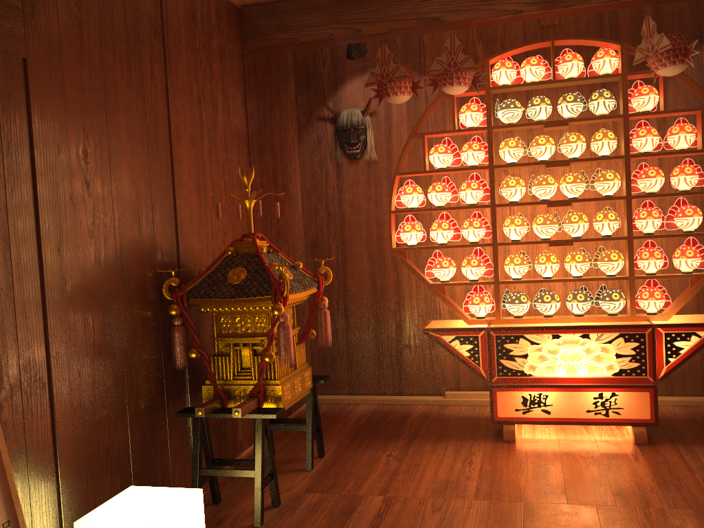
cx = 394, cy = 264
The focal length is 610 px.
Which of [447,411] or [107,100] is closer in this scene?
[107,100]

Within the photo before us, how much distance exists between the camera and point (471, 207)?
137 inches

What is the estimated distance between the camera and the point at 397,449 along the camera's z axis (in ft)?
10.8

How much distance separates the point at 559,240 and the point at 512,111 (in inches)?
30.2

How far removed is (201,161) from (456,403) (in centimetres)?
226

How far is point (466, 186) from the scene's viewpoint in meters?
3.48

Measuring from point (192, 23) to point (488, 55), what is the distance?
1.93 meters

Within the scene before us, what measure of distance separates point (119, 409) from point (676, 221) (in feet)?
9.41

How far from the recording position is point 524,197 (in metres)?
4.03

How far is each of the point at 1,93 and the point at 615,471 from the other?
9.41 ft

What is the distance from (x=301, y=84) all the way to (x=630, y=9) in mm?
2226

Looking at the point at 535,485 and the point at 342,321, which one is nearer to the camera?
the point at 535,485

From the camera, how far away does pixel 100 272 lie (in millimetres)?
2286

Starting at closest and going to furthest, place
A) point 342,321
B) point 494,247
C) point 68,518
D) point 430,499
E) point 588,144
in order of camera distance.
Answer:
point 68,518
point 430,499
point 494,247
point 588,144
point 342,321

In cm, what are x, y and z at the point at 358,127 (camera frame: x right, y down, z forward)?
(-25, -93, 416)

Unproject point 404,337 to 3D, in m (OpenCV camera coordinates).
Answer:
(0.07, 0.51, 4.26)

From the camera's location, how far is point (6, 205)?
1890mm

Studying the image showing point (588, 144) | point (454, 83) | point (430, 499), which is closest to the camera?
point (430, 499)

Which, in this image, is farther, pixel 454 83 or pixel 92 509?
pixel 454 83

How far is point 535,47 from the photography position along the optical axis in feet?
11.3

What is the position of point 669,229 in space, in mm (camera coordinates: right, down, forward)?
(1524, -192, 3363)

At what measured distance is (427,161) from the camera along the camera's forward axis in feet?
11.7

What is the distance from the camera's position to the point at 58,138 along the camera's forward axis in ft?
6.89
